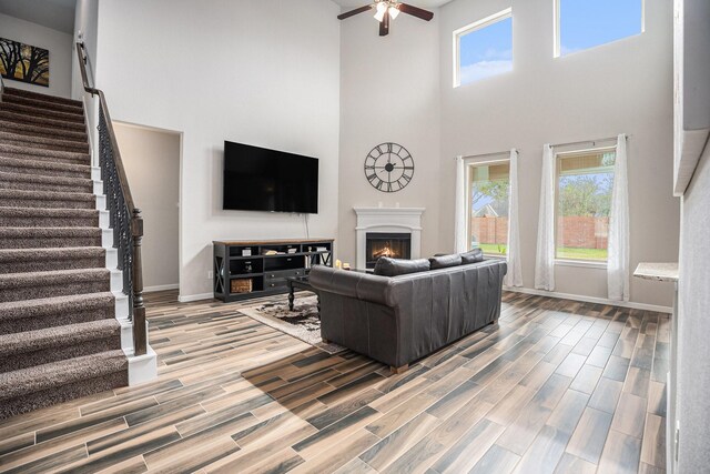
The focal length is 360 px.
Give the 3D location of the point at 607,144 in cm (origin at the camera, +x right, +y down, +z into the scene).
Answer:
(360, -131, 507)

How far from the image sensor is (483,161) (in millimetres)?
6324

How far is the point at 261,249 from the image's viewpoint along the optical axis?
5.35 m

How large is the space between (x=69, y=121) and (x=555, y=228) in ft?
23.9

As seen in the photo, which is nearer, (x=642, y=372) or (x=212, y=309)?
(x=642, y=372)

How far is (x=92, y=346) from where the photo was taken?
2.48 meters

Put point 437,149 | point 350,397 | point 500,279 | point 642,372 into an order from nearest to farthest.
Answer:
point 350,397, point 642,372, point 500,279, point 437,149

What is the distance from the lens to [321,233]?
6723mm

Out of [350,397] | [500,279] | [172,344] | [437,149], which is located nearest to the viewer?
[350,397]

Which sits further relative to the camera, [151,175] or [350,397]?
[151,175]

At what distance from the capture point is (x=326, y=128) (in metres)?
6.77

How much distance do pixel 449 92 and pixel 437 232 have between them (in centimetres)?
266

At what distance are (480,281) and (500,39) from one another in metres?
4.95

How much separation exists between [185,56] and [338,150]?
2.97 metres

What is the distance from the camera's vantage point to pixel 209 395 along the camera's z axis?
235 centimetres

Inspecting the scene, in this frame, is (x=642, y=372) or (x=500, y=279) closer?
(x=642, y=372)

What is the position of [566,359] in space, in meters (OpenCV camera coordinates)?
(1.81, 1.05, 3.05)

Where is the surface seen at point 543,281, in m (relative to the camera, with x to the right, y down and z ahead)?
(2.93, 0.69, 5.54)

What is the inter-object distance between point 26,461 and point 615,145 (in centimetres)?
662

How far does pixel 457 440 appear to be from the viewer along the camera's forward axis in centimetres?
191

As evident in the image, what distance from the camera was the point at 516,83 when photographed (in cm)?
591

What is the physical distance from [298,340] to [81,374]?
1.68 metres

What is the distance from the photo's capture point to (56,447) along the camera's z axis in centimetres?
181
